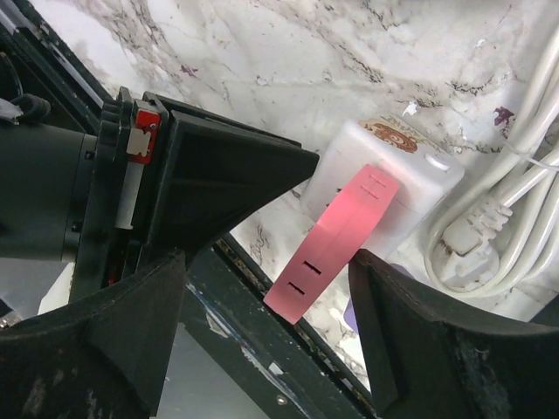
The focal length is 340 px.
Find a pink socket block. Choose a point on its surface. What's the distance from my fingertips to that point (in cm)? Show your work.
Where the fingertips would meet: pixel (268, 256), depth ≈ 14.9 cm
Pink socket block: pixel (348, 222), depth ≈ 13.2 cm
Ahead = object depth - fingertip depth = 13.2 - 14.9 = -1.7 cm
Right of the fingertips ≈ 3.1 cm
Down from the fingertips ≈ -1.6 cm
Distance = √(ahead² + right² + down²) = √((-1.7)² + 3.1² + (-1.6)²) = 3.9 cm
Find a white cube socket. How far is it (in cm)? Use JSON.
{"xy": [383, 141], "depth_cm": 15.3}
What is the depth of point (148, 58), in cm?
25.2
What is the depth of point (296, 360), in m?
0.343
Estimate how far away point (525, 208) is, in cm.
17.3
